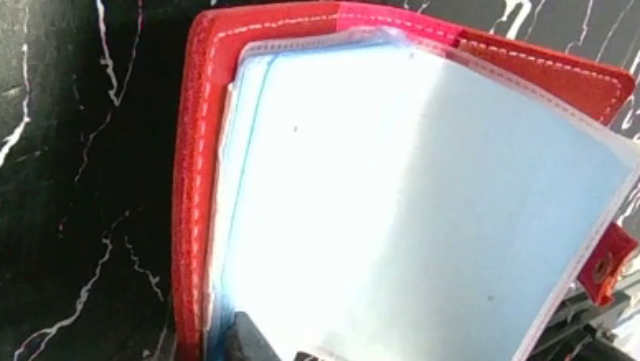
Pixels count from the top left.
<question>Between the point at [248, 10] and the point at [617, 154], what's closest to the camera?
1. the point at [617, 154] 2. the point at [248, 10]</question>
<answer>2</answer>
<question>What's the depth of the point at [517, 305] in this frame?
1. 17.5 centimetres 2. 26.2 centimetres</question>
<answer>1</answer>
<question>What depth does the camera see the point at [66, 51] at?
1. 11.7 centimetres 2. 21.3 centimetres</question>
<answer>1</answer>
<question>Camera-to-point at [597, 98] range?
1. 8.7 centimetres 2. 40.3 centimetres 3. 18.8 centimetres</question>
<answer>3</answer>
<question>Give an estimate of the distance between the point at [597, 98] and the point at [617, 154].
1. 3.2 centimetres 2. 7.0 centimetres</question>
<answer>1</answer>
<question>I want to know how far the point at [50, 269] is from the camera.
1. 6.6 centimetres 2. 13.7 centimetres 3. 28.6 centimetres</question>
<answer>2</answer>
